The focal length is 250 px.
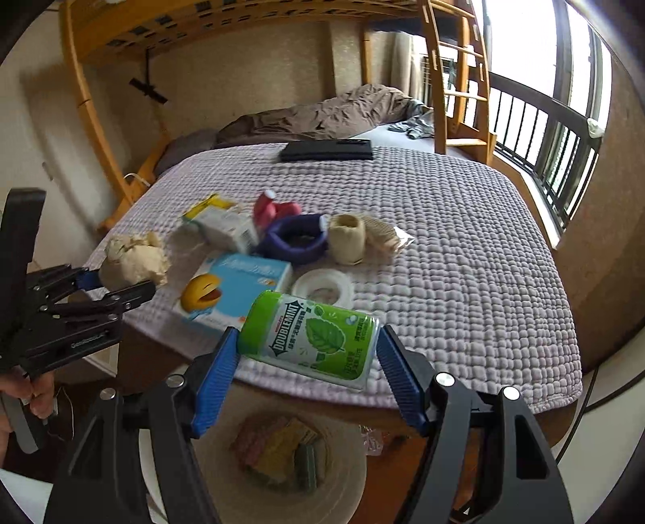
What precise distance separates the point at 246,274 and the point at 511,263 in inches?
11.58

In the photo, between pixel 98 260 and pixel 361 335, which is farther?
pixel 98 260

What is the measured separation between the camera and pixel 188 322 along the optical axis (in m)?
0.221

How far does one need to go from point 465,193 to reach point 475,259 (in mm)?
142

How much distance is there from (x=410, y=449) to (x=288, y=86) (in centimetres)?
279.4

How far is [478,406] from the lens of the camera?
0.204 ft

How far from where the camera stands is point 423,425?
6.1cm

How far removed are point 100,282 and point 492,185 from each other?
21.89 inches

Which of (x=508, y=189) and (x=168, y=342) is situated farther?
(x=508, y=189)

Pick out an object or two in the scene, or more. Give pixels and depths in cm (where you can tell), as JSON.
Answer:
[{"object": "green Doublemint gum bottle", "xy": [310, 339], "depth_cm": 10.4}, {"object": "white bin", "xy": [225, 480]}]

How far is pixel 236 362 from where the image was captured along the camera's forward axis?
106mm

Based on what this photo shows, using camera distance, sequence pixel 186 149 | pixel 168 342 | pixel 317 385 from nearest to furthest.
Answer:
1. pixel 317 385
2. pixel 168 342
3. pixel 186 149

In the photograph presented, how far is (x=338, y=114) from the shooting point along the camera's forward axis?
159.6 centimetres

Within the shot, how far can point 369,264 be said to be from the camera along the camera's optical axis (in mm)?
244

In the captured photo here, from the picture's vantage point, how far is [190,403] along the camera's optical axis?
68 mm

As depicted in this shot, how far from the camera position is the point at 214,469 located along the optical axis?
291mm

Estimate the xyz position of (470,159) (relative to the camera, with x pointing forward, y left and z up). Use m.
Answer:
(1.181, -0.970, 0.683)

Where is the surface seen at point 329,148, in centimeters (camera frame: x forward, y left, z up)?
(40.4, -3.2, 21.7)
